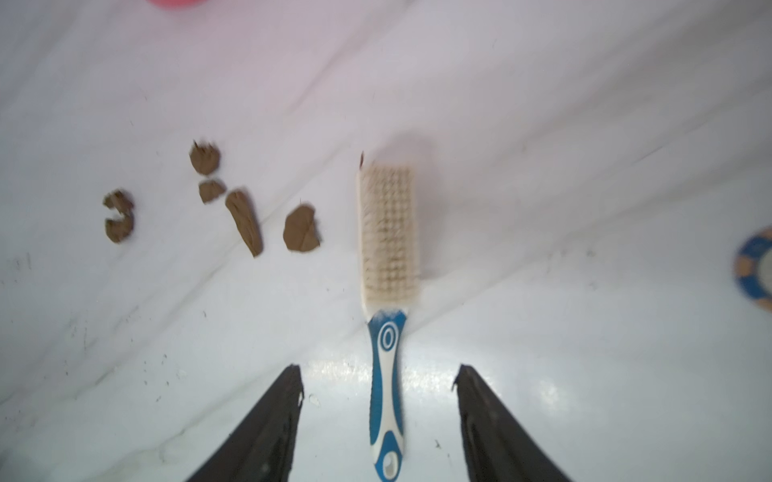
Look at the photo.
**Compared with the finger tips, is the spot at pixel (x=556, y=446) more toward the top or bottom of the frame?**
bottom

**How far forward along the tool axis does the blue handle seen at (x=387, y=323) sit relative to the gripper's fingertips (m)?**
0.072 m

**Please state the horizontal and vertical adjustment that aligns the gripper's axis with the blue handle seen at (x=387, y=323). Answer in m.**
0.006 m to the right and 0.044 m down

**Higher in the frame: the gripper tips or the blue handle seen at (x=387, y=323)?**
the blue handle seen at (x=387, y=323)

